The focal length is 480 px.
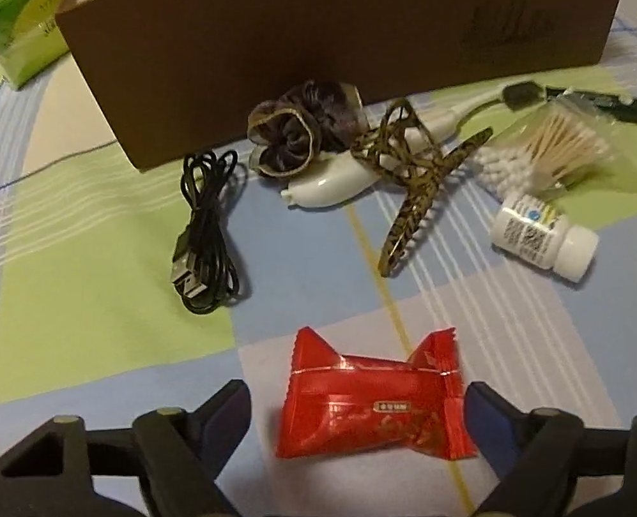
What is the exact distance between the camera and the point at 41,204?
0.279 metres

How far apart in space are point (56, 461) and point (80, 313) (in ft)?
0.529

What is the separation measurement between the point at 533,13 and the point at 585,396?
0.748 ft

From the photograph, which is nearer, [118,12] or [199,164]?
[118,12]

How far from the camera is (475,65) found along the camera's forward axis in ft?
0.912

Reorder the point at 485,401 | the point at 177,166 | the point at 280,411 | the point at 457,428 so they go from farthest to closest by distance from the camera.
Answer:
the point at 177,166 > the point at 280,411 > the point at 457,428 > the point at 485,401

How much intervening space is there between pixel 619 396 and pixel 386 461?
0.345 ft

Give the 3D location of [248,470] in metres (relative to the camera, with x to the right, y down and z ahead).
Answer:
(-0.029, 0.085, 0.177)

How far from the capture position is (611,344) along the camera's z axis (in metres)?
0.183

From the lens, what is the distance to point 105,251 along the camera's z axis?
0.814 feet

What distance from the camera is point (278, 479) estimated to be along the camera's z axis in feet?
0.569

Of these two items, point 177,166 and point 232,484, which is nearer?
point 232,484

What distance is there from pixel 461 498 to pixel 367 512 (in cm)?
3.7

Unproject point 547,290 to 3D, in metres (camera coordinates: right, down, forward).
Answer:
(0.106, 0.014, 0.203)

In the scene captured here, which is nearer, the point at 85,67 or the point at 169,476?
the point at 169,476

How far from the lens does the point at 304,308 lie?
0.215 meters

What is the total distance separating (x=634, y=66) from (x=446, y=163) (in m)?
0.225

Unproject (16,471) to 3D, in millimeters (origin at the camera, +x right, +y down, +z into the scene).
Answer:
(-60, 41, 73)

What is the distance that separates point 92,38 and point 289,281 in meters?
0.158

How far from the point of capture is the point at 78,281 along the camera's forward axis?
9.45 inches

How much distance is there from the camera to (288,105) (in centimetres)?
22.3

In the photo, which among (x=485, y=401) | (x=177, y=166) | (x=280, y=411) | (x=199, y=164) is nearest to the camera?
(x=485, y=401)

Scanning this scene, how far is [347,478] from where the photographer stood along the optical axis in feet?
0.557
